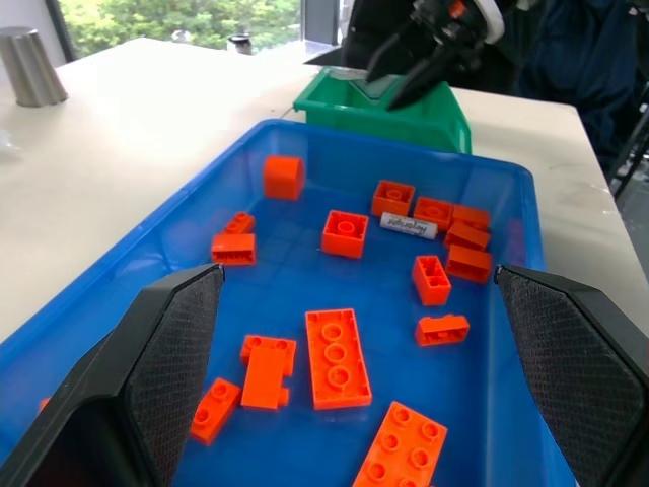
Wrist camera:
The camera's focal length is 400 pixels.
Input: i need the depth for the point at (x=414, y=326)
Give it in cm.
Output: 26
Input: State how much farther from the camera the point at (x=296, y=237) is than the point at (x=213, y=399). Give it in cm.
Output: 12
Input: Distance from camera to the point at (x=410, y=87): does it exceed 80 centimeters? (Y/N)
Output: N
Input: how far apart the point at (x=331, y=232) and the point at (x=14, y=129)
Give it in cm.
Output: 47
Input: I'm trying to figure out if the point at (x=331, y=232) or the point at (x=18, y=191) is closer to the camera. Which?
Output: point at (x=331, y=232)
Input: Would the point at (x=14, y=129) be more than 70 centimeters from the camera in this shot? (Y/N)
Output: N
